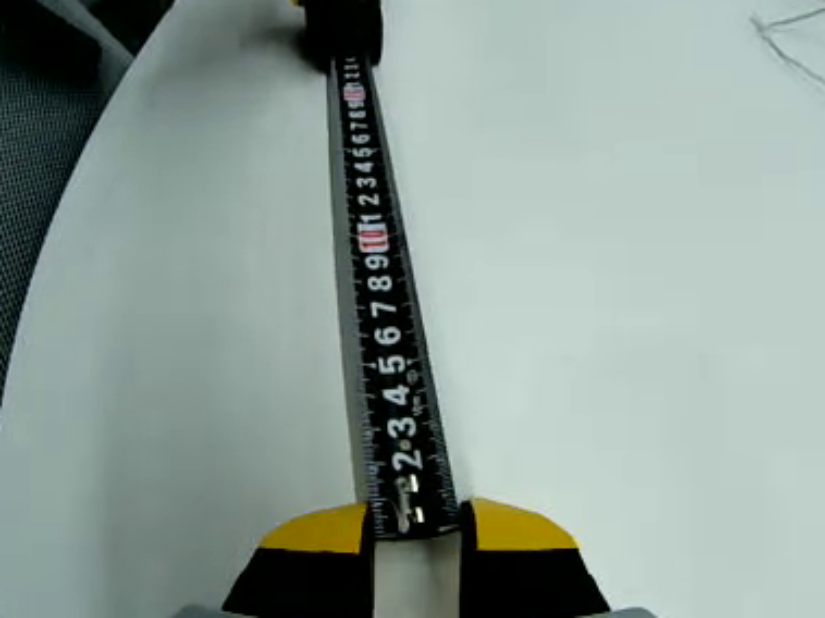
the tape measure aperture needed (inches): 1.0
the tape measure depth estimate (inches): 4.5
